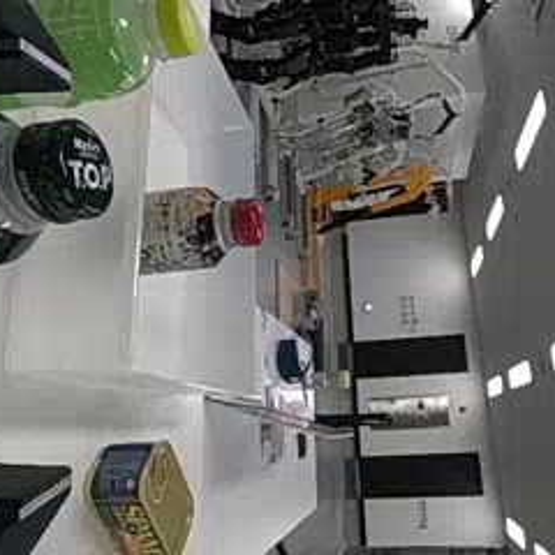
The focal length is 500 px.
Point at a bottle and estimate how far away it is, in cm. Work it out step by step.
Pixel: (197, 225)
Edges: (197, 189), (204, 267)
Span in pixels = √((204 - 197)² + (267 - 189)²) = 78 px
Actual span ≈ 6.1 cm
Distance from the camera = focal length · actual span / span in pixels = 500 · 6.1 / 78 = 39.1 cm
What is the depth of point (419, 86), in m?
4.700
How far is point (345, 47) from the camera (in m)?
2.943
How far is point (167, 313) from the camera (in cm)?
54.4
